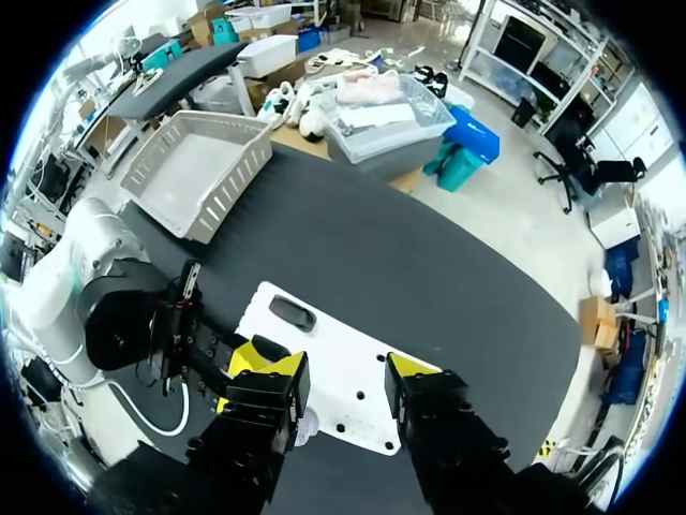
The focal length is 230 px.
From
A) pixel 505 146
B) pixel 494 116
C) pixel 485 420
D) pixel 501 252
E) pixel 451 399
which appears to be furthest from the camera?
pixel 494 116

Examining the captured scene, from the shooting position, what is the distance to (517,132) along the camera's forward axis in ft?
4.998

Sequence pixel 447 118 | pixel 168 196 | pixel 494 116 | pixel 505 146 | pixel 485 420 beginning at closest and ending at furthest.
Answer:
1. pixel 485 420
2. pixel 168 196
3. pixel 447 118
4. pixel 505 146
5. pixel 494 116

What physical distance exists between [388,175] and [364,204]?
32.3 centimetres

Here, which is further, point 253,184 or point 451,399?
point 253,184

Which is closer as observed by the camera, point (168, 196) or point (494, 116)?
point (168, 196)

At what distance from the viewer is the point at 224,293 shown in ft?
1.039

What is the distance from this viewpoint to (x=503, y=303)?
1.066ft

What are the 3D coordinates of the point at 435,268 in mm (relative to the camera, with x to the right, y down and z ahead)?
(138, -1, 336)

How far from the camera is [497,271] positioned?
339mm

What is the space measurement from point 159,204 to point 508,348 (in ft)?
2.494

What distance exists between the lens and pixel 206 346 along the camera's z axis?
0.430 ft

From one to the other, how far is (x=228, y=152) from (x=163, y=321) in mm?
407

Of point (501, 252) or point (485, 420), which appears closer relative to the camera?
point (485, 420)

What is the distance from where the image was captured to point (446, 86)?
2.493ft

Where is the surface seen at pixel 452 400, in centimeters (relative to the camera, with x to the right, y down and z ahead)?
(4.1, 5.1, 7.0)

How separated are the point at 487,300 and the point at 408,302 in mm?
144

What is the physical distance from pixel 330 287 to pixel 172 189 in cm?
42.3

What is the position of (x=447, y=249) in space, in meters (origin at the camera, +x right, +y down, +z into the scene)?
(0.164, -0.033, 0.346)

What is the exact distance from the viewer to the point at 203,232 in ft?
1.013

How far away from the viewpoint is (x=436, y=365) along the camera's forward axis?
300 millimetres

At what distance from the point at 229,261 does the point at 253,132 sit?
0.248 m

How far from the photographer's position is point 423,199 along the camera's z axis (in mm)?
1252
